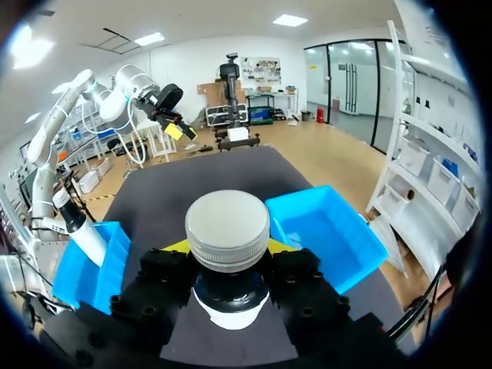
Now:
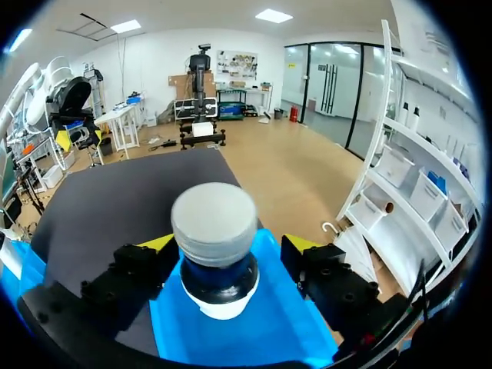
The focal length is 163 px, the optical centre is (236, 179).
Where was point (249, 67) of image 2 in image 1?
[273, 71]
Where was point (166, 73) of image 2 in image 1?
[194, 82]
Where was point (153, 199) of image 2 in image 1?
[236, 182]
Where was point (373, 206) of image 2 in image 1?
[397, 195]
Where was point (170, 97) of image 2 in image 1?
[200, 105]
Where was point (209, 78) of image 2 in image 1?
[237, 84]
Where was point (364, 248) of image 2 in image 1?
[391, 236]
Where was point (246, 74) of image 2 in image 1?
[271, 79]
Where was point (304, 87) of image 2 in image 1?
[327, 87]
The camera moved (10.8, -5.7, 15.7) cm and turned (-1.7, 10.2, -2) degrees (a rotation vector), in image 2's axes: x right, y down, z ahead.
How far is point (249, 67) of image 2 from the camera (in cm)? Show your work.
Same point in image 1: (273, 71)
Lens distortion: too large to triangulate
Estimated depth ≈ 358.1 cm
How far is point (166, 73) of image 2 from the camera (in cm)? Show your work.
Same point in image 1: (194, 82)
Lens distortion: too large to triangulate
Estimated depth ≈ 301.0 cm
